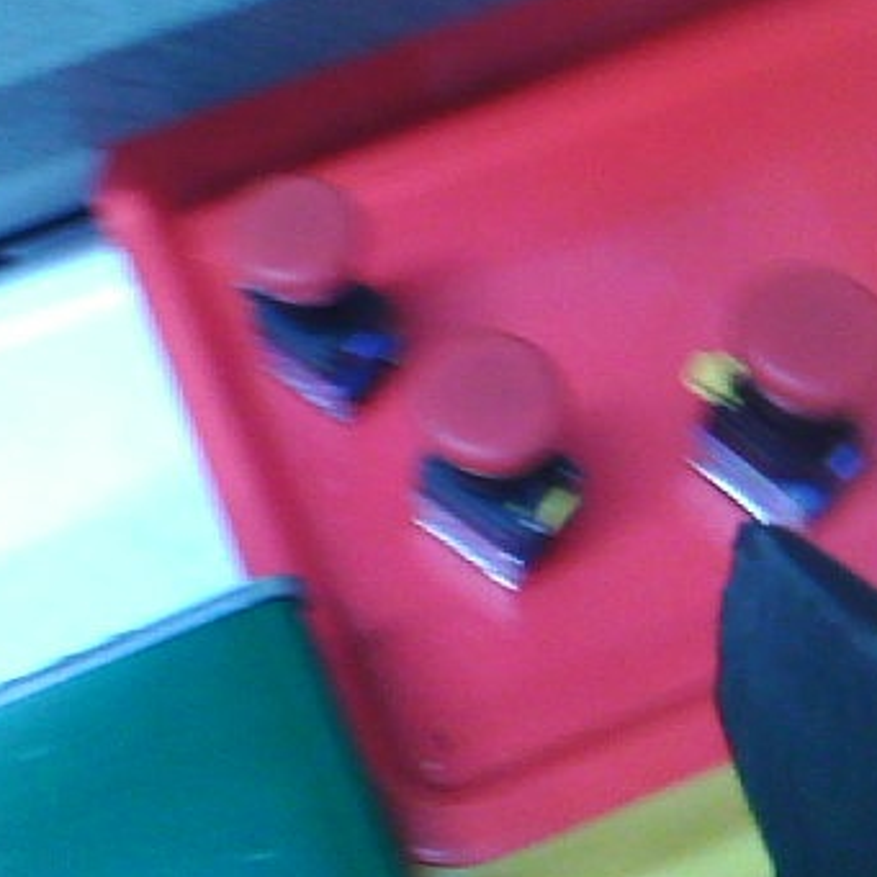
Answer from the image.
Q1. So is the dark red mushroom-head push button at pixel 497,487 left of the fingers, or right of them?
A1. Right

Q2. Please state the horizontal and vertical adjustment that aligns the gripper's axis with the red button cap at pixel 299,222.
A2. 1 millimetre to the left and 34 millimetres down

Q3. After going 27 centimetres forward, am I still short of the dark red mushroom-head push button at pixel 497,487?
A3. No

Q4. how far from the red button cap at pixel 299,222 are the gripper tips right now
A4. About 233 millimetres

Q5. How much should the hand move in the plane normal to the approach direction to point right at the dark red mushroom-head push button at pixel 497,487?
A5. 50 millimetres to the right and 93 millimetres down

